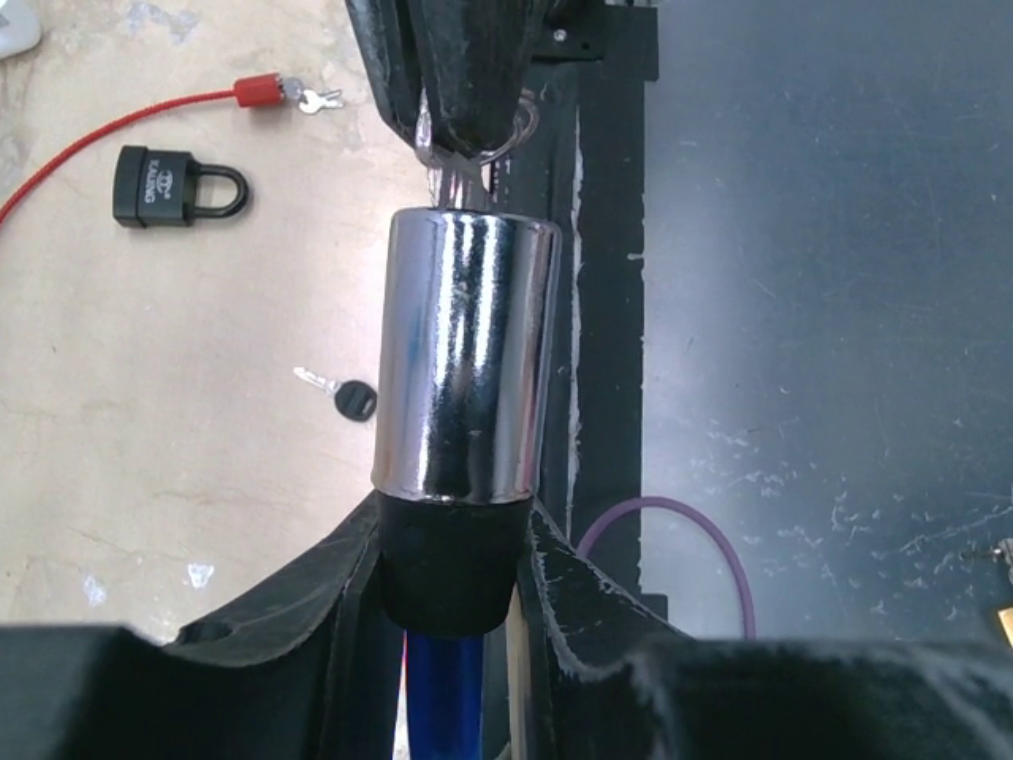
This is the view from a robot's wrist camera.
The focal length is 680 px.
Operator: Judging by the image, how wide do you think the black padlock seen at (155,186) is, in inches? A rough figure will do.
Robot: About 2 inches.
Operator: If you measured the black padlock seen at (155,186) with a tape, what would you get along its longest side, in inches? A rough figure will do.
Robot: About 4 inches.
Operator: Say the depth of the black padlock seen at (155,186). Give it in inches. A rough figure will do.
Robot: About 19 inches.
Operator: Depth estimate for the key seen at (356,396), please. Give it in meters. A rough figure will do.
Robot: About 0.47 meters.
